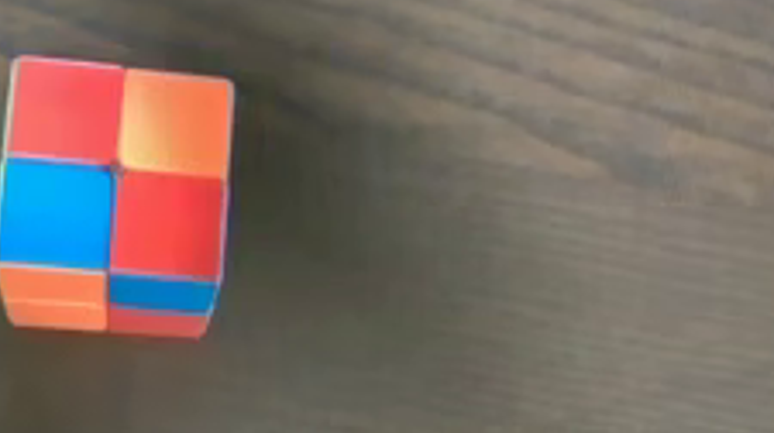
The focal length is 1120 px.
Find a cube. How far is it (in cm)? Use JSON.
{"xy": [108, 235], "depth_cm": 24.1}
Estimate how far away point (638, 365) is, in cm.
30.4
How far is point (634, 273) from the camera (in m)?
0.310
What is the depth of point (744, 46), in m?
0.330
